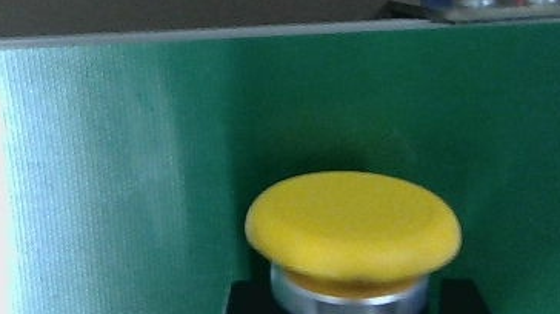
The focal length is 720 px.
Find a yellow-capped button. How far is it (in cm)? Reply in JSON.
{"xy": [348, 233], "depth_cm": 13.7}
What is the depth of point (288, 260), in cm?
13.6
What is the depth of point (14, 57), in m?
0.152
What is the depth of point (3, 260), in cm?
15.9
